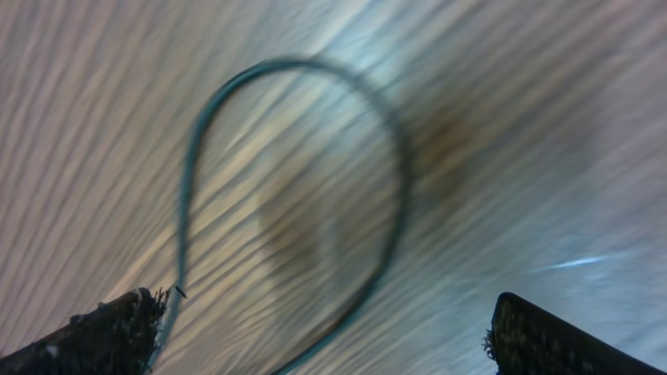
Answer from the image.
Operator: Any idea how far pixel [509, 76] is from pixel [27, 111] (meters)? Just the number.
Robot: 0.226
Operator: What's the depth to pixel [127, 248] (meters)? Just the number.
Robot: 0.179
Operator: Please compute the straight-line distance between pixel [401, 352] and pixel [641, 282]. (Unit: meters) Just the number.
Robot: 0.096
Operator: How far is pixel [27, 111] from me, looking through this camera (meters)? Just the number.
Robot: 0.173
Operator: I want to know how far pixel [509, 76] is from the camera. (Unit: meters) Just the number.
Robot: 0.117
Operator: Quick check: how far is pixel [231, 67] from pixel [408, 295] (meters)? Just the number.
Robot: 0.122
Operator: Checking: how far is pixel [231, 67] from my camera right now (meters)? Just the number.
Robot: 0.140
